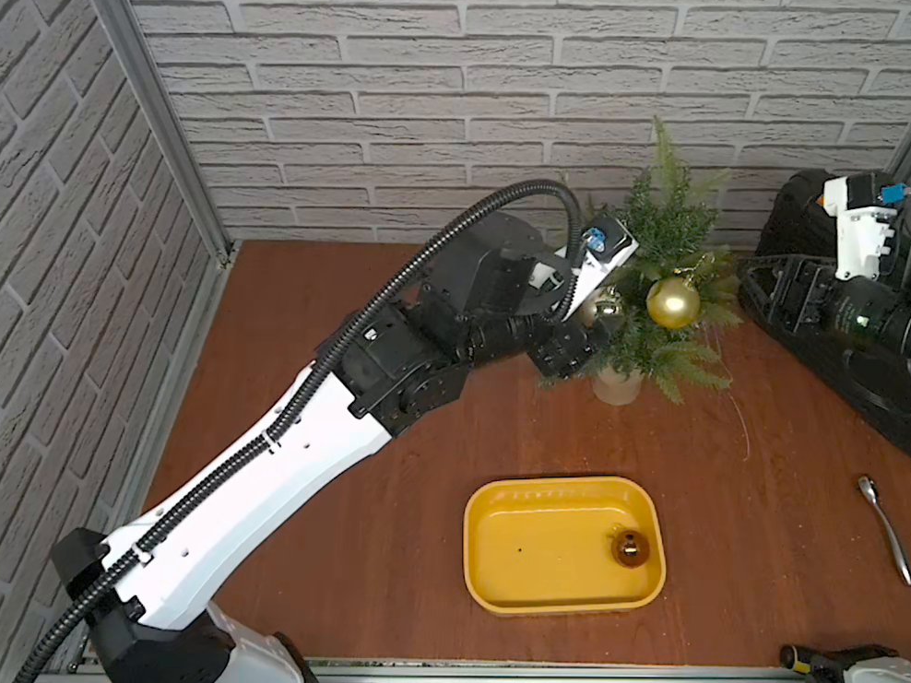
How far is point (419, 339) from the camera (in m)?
0.461
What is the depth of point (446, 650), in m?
0.807
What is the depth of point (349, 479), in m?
0.949
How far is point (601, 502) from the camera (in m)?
0.918
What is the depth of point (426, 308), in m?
0.485
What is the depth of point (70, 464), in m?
0.848
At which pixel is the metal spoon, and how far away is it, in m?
(869, 486), 0.921 m
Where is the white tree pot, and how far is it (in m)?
(611, 390), 1.003 m
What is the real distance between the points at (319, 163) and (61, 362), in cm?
49.9
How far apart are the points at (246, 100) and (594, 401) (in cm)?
71.6
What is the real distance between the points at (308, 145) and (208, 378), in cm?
41.1
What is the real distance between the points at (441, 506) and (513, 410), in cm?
18.3
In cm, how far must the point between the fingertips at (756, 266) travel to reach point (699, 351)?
18.7
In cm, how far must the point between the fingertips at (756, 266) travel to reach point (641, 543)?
39.7
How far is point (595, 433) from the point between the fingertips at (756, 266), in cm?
40.9
